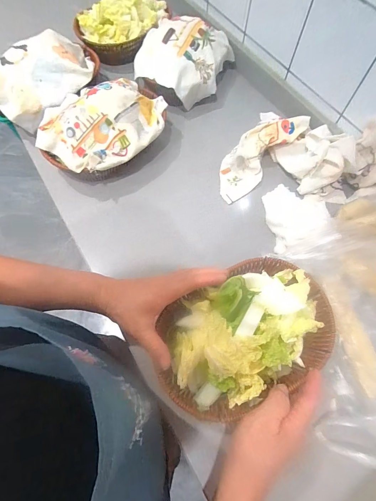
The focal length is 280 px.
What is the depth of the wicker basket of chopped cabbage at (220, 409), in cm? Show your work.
Opposite edges: (164, 390), (323, 291)
Real size ≈ 22.8 cm
Size in pixels = √((323 - 164)² + (390 - 291)²) = 187 px
Depth = focal length · real size / size in pixels = 280 · 22.8 / 187 = 34.1 cm
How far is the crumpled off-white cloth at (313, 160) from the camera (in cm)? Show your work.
Opposite edges: (285, 171), (355, 140)
Real size ≈ 13.6 cm
Size in pixels = √((355 - 285)² + (171 - 140)²) = 77 px
Depth = focal length · real size / size in pixels = 280 · 13.6 / 77 = 49.5 cm
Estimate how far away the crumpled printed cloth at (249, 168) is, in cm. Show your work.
Opposite edges: (305, 116), (226, 202)
Real size ≈ 21.9 cm
Size in pixels = √((305 - 226)² + (202 - 116)²) = 117 px
Depth = focal length · real size / size in pixels = 280 · 21.9 / 117 = 52.4 cm
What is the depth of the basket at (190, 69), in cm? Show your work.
Opposite edges: (213, 27), (167, 103)
Real size ≈ 18.4 cm
Size in pixels = √((213 - 167)² + (103 - 27)²) = 89 px
Depth = focal length · real size / size in pixels = 280 · 18.4 / 89 = 57.9 cm
